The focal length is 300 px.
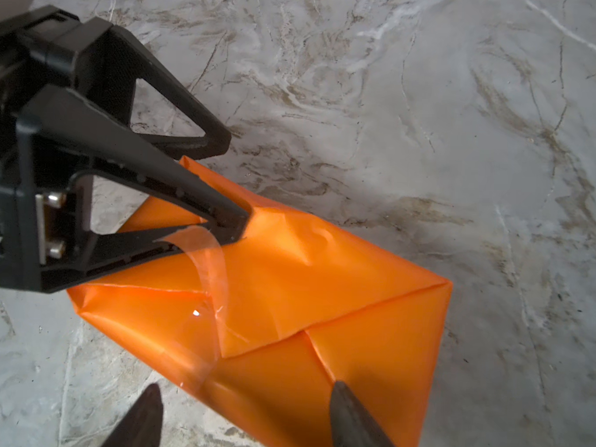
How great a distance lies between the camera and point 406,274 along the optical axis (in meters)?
0.12

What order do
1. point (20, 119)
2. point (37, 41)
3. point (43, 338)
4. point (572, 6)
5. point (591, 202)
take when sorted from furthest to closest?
point (572, 6), point (591, 202), point (43, 338), point (37, 41), point (20, 119)

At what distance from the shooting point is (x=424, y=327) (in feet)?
0.37

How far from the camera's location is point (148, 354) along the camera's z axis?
0.11 m

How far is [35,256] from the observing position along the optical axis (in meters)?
0.08

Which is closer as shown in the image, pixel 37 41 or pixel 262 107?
pixel 37 41

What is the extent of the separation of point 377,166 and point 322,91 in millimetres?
93

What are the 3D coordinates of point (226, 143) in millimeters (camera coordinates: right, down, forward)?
(-46, -47, 182)

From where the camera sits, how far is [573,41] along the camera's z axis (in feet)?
1.08

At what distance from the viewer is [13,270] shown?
0.275ft

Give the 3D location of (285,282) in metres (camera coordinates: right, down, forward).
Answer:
(-0.006, 0.021, 0.116)

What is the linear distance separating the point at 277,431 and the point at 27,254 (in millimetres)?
99

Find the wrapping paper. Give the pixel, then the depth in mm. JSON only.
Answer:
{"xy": [333, 279], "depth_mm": 118}

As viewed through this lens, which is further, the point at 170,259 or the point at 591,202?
the point at 591,202

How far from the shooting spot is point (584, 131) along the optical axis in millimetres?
296

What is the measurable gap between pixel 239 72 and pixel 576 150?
1.006 ft

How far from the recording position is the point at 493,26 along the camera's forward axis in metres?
0.34

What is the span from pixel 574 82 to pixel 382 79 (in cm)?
16.0
